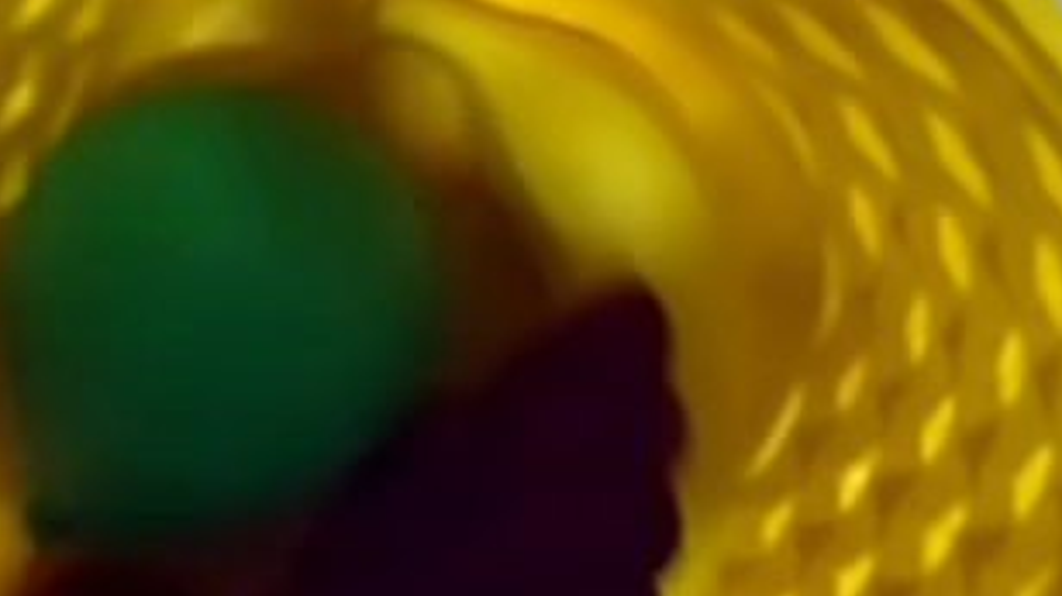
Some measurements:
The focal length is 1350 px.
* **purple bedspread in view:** NO.
* **yellow basket position in the image:** column 1005, row 263
